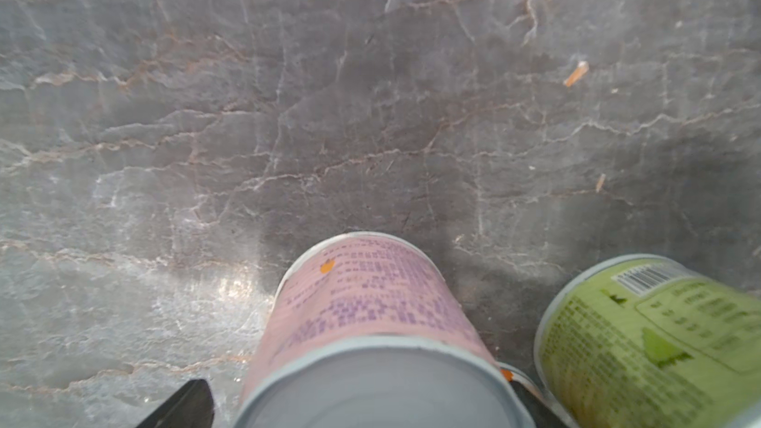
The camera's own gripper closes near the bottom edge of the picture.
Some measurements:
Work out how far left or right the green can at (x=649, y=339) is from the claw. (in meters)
Right: 0.094 m
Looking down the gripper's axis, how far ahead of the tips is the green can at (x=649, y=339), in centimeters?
0.8 cm
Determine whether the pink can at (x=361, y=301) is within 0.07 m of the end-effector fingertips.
Yes
